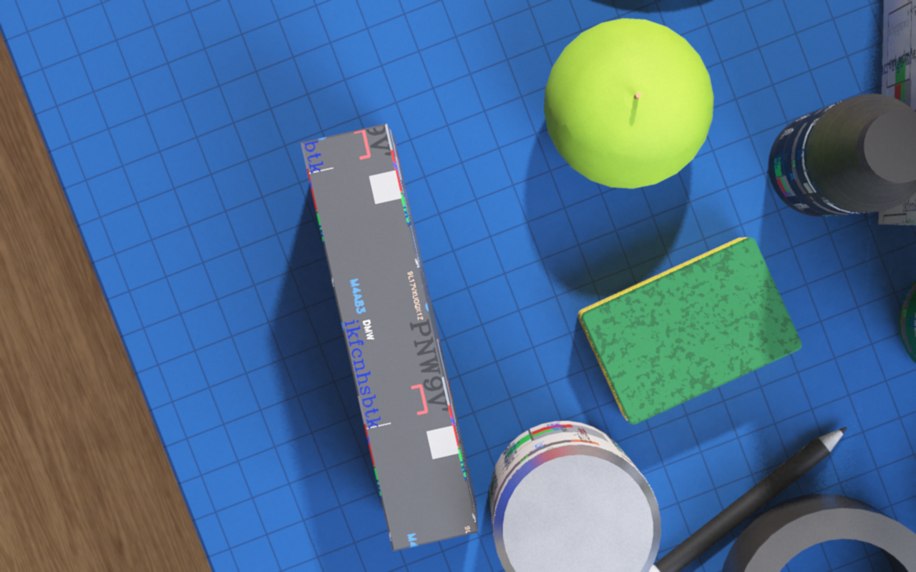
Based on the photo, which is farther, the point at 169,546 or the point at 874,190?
the point at 169,546

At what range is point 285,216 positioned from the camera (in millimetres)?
842

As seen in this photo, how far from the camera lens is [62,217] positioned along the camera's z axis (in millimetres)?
1617

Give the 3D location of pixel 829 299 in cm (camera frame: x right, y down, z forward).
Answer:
(18.7, 0.7, 84.2)

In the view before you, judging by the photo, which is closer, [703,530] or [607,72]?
[607,72]

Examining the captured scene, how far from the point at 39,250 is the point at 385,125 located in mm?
944

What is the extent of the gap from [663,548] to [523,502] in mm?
139

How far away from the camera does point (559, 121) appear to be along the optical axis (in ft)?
2.57

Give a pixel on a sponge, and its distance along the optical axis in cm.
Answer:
(690,329), 81.2 cm

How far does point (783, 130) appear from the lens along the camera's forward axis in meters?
0.83

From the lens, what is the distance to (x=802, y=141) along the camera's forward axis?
2.496 ft

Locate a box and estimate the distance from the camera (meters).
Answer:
(391, 336), 0.754 meters

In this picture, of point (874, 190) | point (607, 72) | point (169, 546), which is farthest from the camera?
point (169, 546)

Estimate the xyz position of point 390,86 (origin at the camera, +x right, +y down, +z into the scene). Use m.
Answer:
(-0.034, -0.100, 0.840)

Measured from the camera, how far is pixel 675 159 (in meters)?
0.78

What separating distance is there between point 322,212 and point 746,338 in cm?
21.7

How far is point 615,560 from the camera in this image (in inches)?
28.94

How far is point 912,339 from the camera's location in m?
0.81

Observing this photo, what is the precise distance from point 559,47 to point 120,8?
22.1 cm
